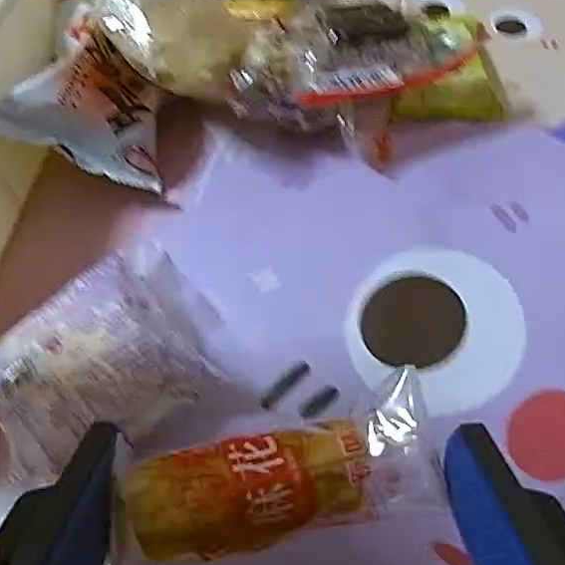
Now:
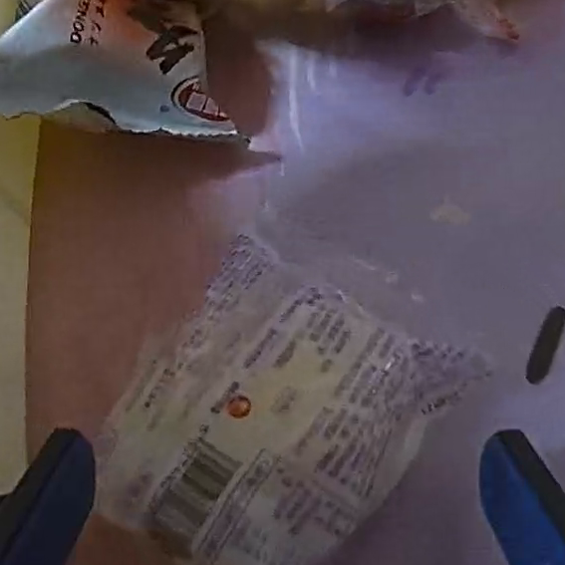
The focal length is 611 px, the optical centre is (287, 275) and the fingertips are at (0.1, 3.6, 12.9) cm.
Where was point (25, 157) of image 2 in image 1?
[30, 164]
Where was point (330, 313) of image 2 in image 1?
[124, 312]
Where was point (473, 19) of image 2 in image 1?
[355, 139]
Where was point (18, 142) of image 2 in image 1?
[26, 153]
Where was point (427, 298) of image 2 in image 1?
[220, 329]
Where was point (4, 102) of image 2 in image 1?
[12, 130]
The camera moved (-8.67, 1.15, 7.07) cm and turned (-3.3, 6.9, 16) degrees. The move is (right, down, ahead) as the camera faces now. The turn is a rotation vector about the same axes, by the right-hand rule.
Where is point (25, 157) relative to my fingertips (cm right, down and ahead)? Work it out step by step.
Same point in image 1: (30, 164)
Lens distortion: too large to triangulate
Estimated depth ≈ 19.7 cm
Right of the camera ≈ -9.2 cm
Down from the camera ≈ -4.1 cm
Offset = (right, down, depth) − fingertips = (-9.2, -4.1, 19.7) − (0.1, 3.6, 12.9) = (-9.3, -7.7, 6.8) cm
Between the fingers? no
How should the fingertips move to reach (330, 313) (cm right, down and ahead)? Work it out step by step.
Same point in image 1: (124, 312)
Lens distortion: small
With the camera's turn undone = (124, 312) rotated by (3.3, -6.9, -16) degrees = (56, 333)
Parallax in x = 56 − 330 = -274 px
Pixels from centre = 56 − 287 = -231 px
Depth = (focal length × move right − pixels from centre × move ahead) ÷ parallax = (611 × (-8.67) − (-231) × 7.07) ÷ (-274) = (-5297.37 − (-1633.17)) ÷ (-274) = -3664.2 ÷ (-274) = 13.4 cm
Right of the camera = (x − centre x) × depth ÷ focal length = (330 − 287) × 13.4 ÷ 611 = 0.9 cm
Down from the camera = (y − centre y) × depth ÷ focal length = (313 − 275) × 13.4 ÷ 611 = 0.8 cm
Offset = (right, down, depth) − fingertips = (0.9, 0.8, 13.4) − (0.1, 3.6, 12.9) = (0.8, -2.8, 0.5) cm
Between the fingers? no
